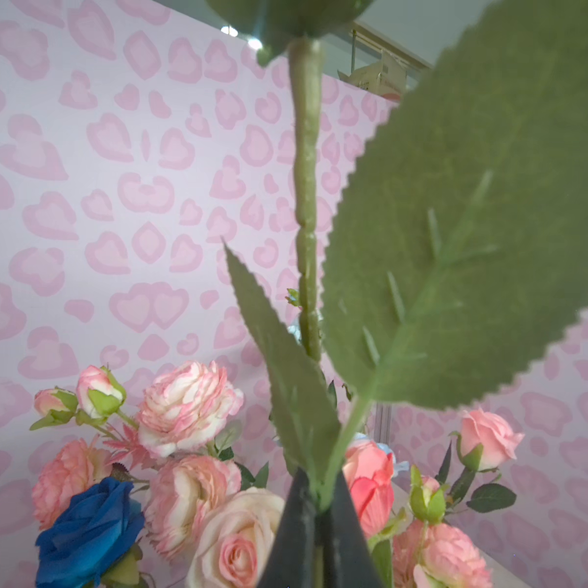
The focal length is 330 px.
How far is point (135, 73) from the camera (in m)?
0.49
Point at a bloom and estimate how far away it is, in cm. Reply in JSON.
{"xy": [190, 399], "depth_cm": 22.3}
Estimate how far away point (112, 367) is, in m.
0.53
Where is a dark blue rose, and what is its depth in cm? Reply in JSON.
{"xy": [95, 529], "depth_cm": 21.3}
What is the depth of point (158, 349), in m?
0.57
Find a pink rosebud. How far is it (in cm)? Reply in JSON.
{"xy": [484, 427], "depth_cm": 33.9}
